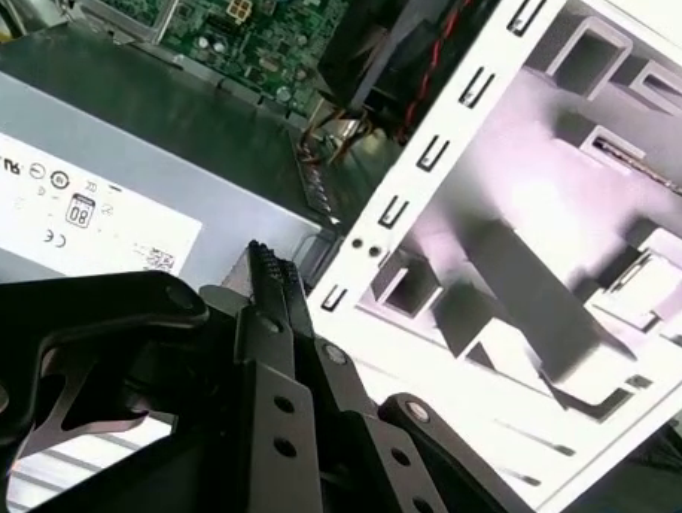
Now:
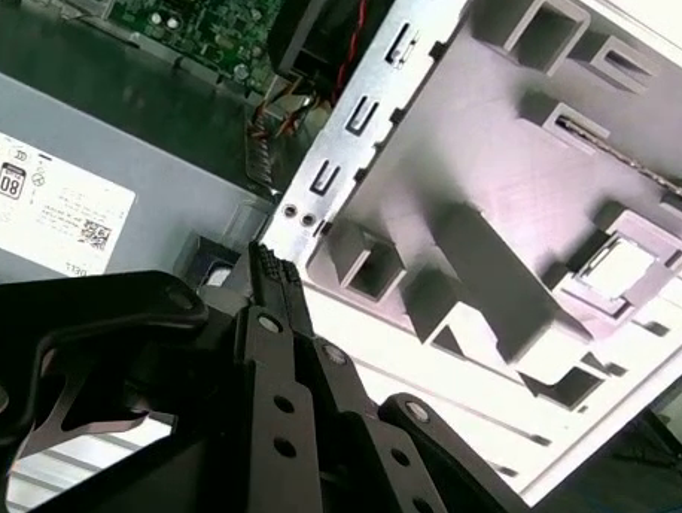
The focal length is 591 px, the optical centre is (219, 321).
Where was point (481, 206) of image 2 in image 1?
[514, 223]
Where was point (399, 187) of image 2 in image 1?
[434, 205]
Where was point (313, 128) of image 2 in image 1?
[364, 156]
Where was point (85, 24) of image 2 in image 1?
[135, 49]
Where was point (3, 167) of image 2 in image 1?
[73, 198]
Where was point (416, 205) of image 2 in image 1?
[448, 221]
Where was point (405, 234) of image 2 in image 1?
[438, 250]
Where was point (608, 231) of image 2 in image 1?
[640, 249]
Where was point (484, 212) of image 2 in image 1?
[517, 229]
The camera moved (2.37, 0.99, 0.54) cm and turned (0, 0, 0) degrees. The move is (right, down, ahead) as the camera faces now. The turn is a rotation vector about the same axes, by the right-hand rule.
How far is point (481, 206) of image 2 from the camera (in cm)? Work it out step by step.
Match in image 1: (514, 223)
Lens distortion: small
Without the rotation = (514, 223) rotated by (0, 0, 0) degrees = (514, 223)
Disparity in x = 514 - 481 = 33 px
Pixels from centre = 514 - 219 = 295 px
Depth = (focal length · move right - pixels from centre · move ahead) / disparity = (591 · 2.37 - 295 · 0.54) / 33 = (1400.67 - 159.3) / 33 = 1241.37 / 33 = 37.6 cm
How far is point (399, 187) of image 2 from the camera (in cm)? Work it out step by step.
Match in image 1: (434, 205)
Lens distortion: small
Without the rotation = (434, 205) rotated by (0, 0, 0) degrees = (434, 205)
Disparity in x = 434 - 399 = 35 px
Pixels from centre = 434 - 219 = 215 px
Depth = (focal length · move right - pixels from centre · move ahead) / disparity = (591 · 2.37 - 215 · 0.54) / 35 = (1400.67 - 116.1) / 35 = 1284.57 / 35 = 36.7 cm
